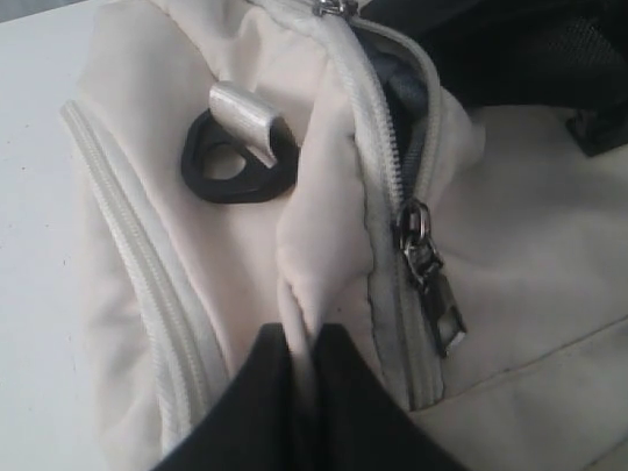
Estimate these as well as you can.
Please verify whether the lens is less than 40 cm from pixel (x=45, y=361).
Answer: yes
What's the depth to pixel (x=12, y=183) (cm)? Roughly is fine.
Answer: 36 cm
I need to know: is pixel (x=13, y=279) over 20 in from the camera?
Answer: no
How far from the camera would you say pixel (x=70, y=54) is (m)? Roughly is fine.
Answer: 0.44 m
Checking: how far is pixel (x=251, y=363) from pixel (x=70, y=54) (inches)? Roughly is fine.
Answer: 16 in
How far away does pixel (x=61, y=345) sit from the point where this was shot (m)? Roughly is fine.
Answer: 0.29 m
